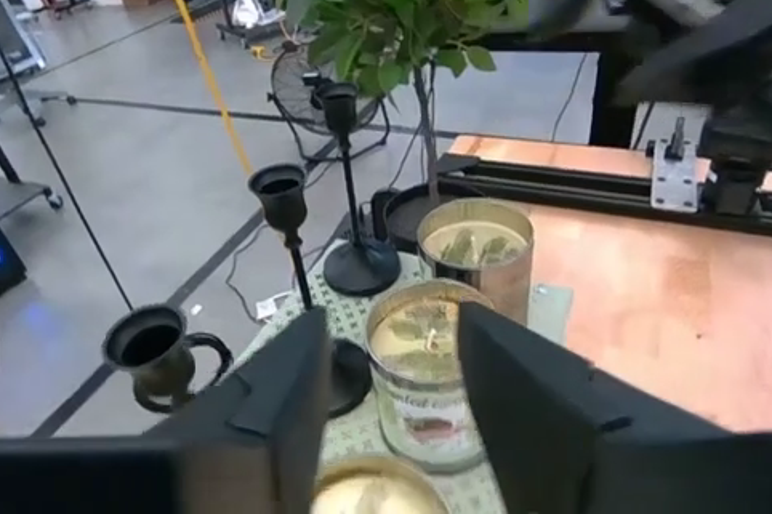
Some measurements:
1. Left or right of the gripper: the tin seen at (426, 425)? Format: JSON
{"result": "right"}
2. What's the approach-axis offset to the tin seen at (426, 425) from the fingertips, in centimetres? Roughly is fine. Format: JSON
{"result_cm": 13}
